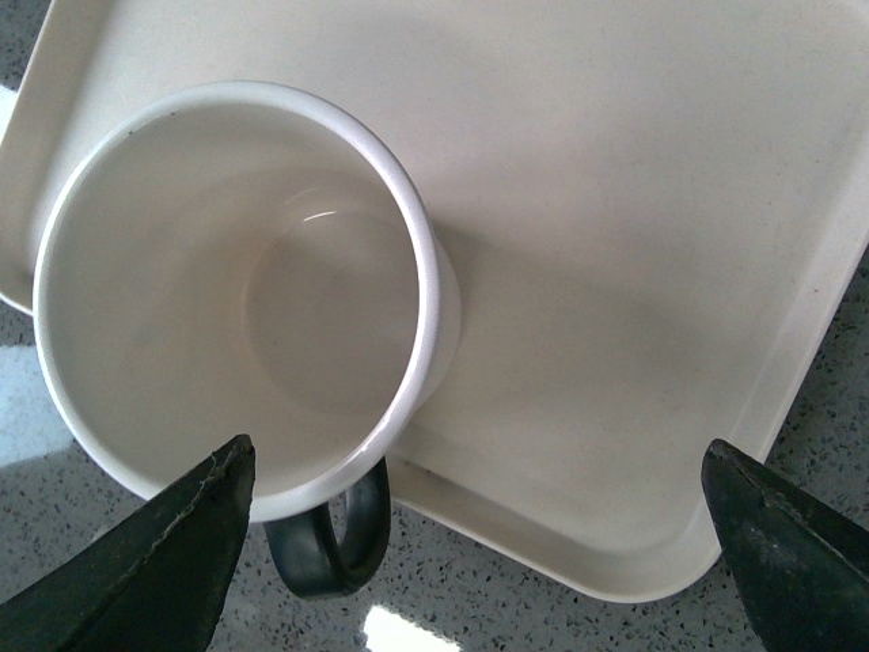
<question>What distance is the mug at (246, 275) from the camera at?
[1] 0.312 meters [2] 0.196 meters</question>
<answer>[2]</answer>
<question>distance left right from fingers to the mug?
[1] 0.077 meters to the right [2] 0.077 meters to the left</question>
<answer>[2]</answer>
